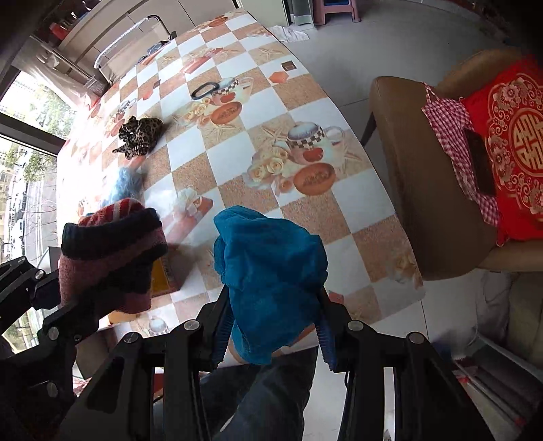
At what distance from the camera does the spot at pixel 236,384 appear?
Answer: 44.9 cm
How far into the scene is the spot at pixel 451,202, counting from the camera?
Answer: 30.1 cm
Where along the depth axis is the spot at pixel 408,317, counting from the camera?
Answer: 68.8 cm
At what distance from the camera does the spot at pixel 143,78 appear?
Answer: 34.0 cm
Could you figure out which of the spot at pixel 297,308 and the spot at pixel 350,369 is farther away?
Answer: The spot at pixel 297,308
Distance, the spot at pixel 350,369 to the spot at pixel 297,308?
Answer: 3.4 cm
How far away does the spot at pixel 142,131 sit from the point where this was shot?
Answer: 26.0 cm
